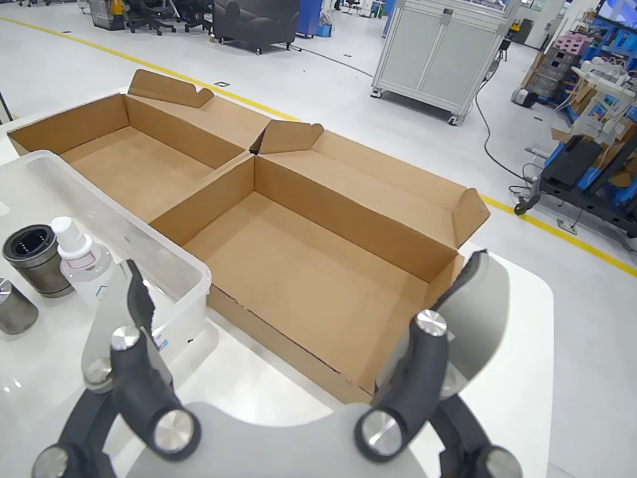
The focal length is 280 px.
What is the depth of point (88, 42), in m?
3.071
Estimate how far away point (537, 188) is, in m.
1.714
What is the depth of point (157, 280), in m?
0.338
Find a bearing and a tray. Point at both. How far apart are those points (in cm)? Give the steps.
Bearing: pixel (36, 258), depth ≈ 27.1 cm
Tray: pixel (120, 220), depth ≈ 29.7 cm
Gap in the image plane ≈ 8.2 cm
Depth gap = 29.7 - 27.1 = 2.6 cm
Distance = √(gap in the image plane² + depth gap²) = √(8.2² + 2.6²) = 8.6 cm
